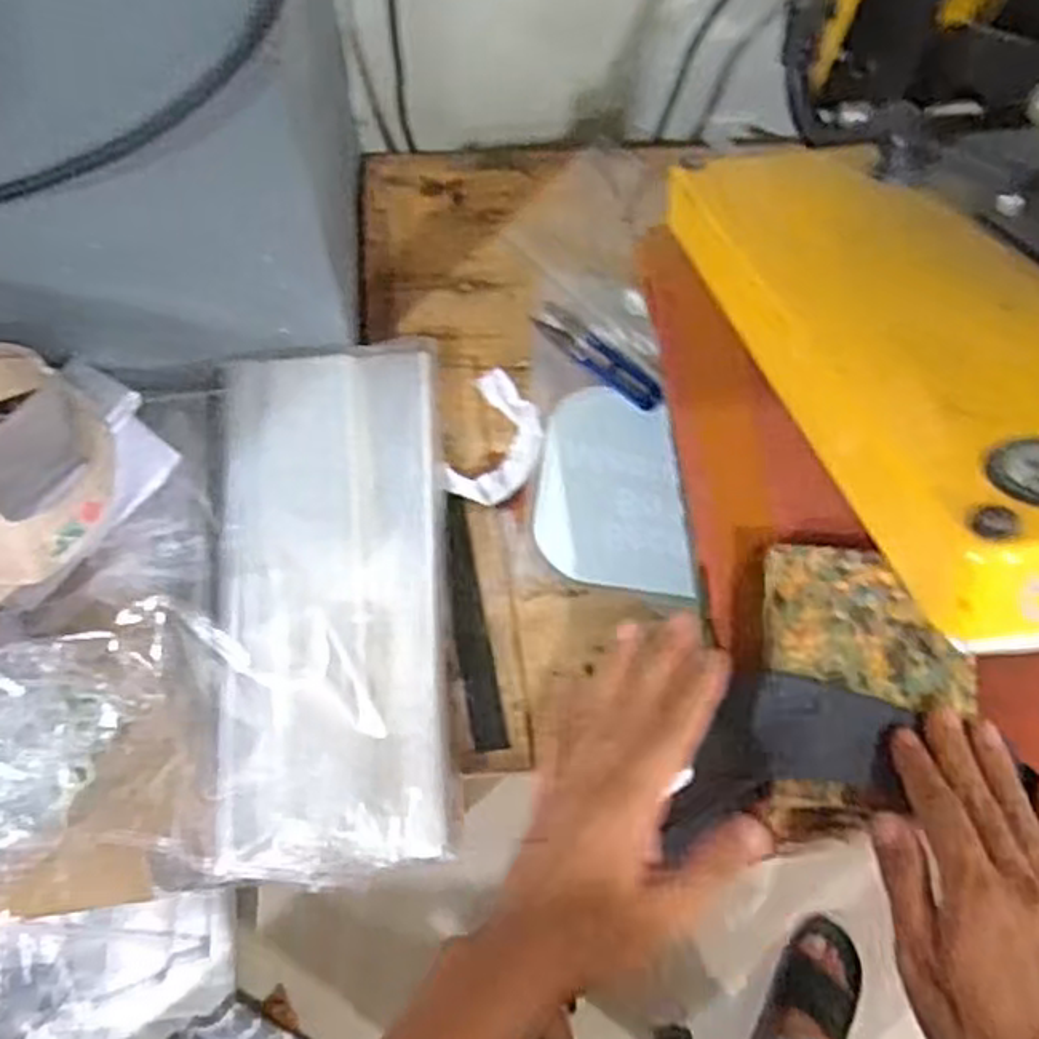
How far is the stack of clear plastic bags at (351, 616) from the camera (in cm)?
68.0
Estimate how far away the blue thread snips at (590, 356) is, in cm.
76.3
